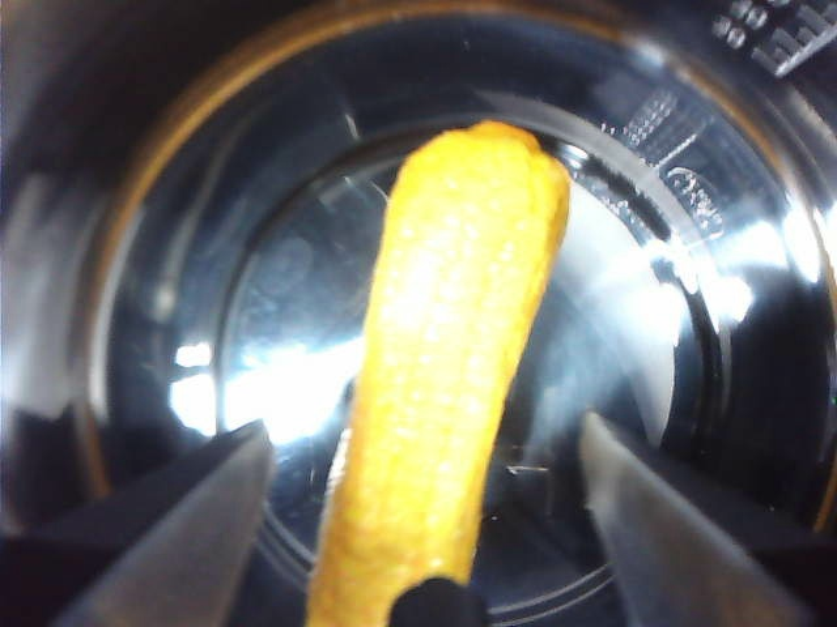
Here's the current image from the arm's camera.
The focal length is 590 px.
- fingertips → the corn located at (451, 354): 28mm
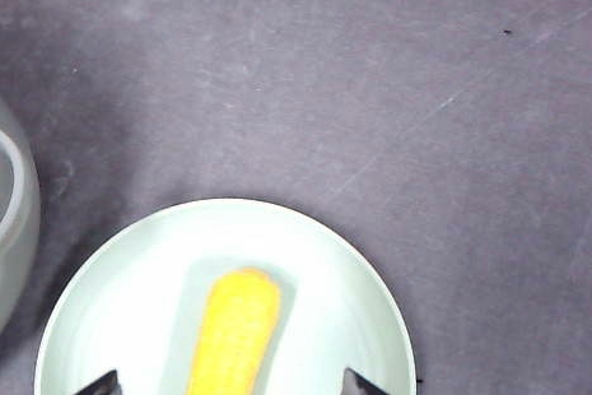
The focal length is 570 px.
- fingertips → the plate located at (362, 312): 203mm
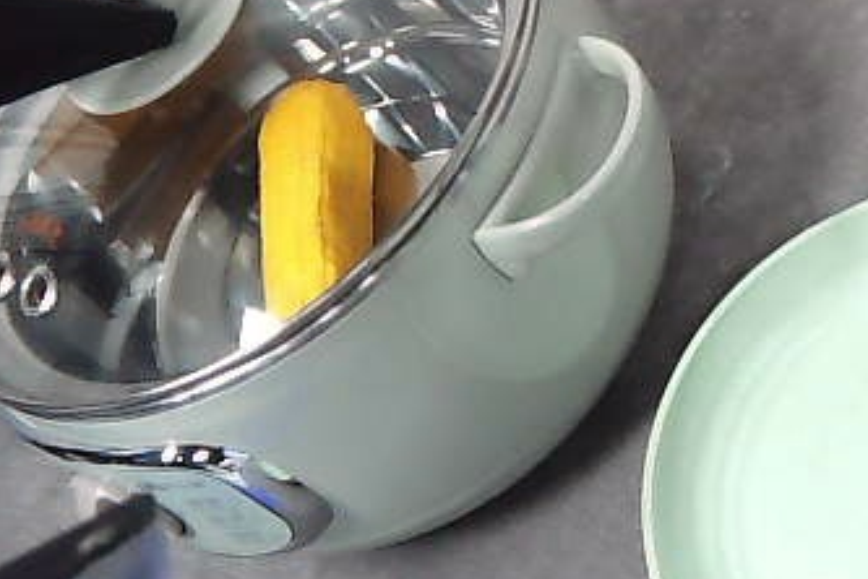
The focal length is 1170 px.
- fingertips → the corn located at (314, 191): 304mm
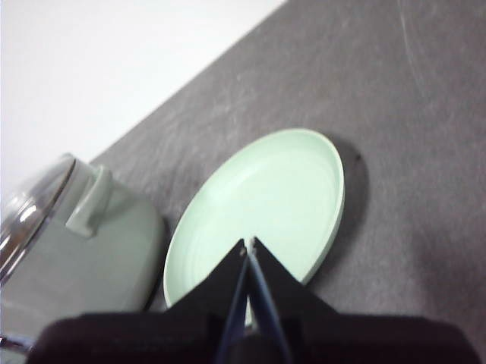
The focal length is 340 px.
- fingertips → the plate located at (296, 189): 181mm
